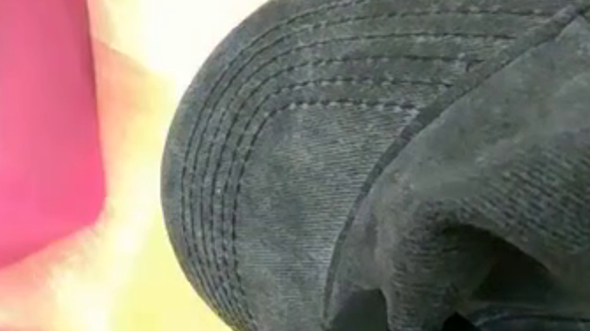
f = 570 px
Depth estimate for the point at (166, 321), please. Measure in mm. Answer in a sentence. The depth of the point at (166, 321) is 272 mm.
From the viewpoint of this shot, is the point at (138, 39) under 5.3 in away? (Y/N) N
